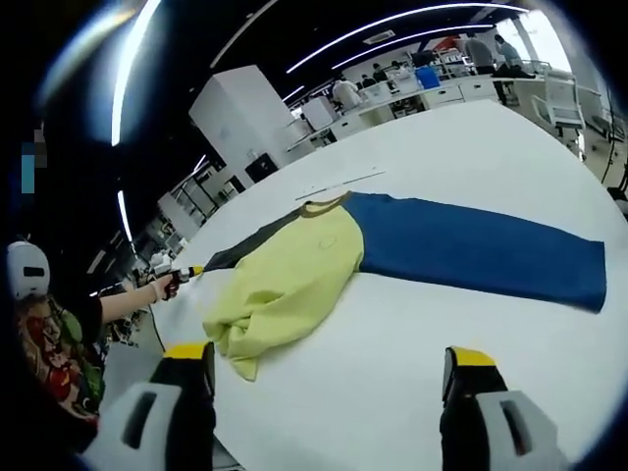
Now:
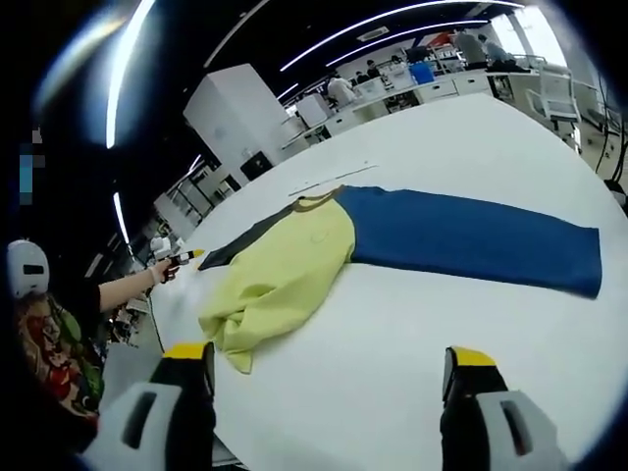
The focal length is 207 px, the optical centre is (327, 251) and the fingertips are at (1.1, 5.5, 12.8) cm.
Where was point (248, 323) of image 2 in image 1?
[254, 331]
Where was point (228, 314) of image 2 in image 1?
[233, 320]
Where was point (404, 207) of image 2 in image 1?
[412, 216]
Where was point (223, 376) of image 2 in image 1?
[225, 381]
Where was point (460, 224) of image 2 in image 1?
[468, 235]
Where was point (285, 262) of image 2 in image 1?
[292, 268]
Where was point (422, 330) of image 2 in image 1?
[427, 340]
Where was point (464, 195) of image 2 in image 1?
[472, 206]
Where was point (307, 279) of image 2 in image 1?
[315, 286]
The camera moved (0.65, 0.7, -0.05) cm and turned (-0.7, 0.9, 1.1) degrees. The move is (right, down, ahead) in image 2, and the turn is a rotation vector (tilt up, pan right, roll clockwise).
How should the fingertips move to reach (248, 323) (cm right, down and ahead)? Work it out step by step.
Match in image 1: (254, 331)
Lens distortion: small
With the camera's turn undone = (254, 331) rotated by (0.7, -0.9, -1.1) degrees = (252, 330)
Parallax in y = 330 - 323 = 7 px, too small to triangulate
Depth ≈ 23.5 cm
Right of the camera ≈ -9.9 cm
Down from the camera ≈ 9.1 cm
Offset = (right, down, depth) - fingertips = (-9.9, 9.1, 23.5) - (1.1, 5.5, 12.8) = (-11.0, 3.6, 10.7) cm
Between the fingers? no
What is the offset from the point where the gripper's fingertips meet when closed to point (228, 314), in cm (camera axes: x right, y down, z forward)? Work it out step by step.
Match in image 1: (233, 320)
Lens distortion: too large to triangulate
Depth ≈ 27.1 cm
Right of the camera ≈ -14.6 cm
Down from the camera ≈ 9.4 cm
Offset = (right, down, depth) - fingertips = (-14.6, 9.4, 27.1) - (1.1, 5.5, 12.8) = (-15.7, 3.9, 14.3) cm
Between the fingers? no
